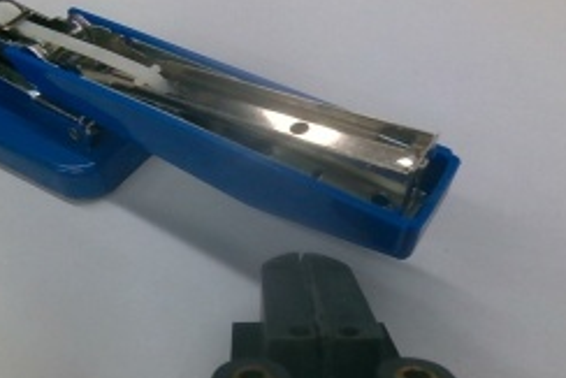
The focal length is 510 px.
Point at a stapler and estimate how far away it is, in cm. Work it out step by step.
Pixel: (70, 96)
Endpoints: (69, 198), (129, 28)
Size in the image = √((129 - 69)² + (198 - 28)²) = 180 px
True size ≈ 4.8 cm
Distance from the camera = focal length · true size / size in the image = 510 · 4.8 / 180 = 13.6 cm
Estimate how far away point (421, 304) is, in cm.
12.4
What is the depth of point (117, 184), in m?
0.143
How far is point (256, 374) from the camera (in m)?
0.071
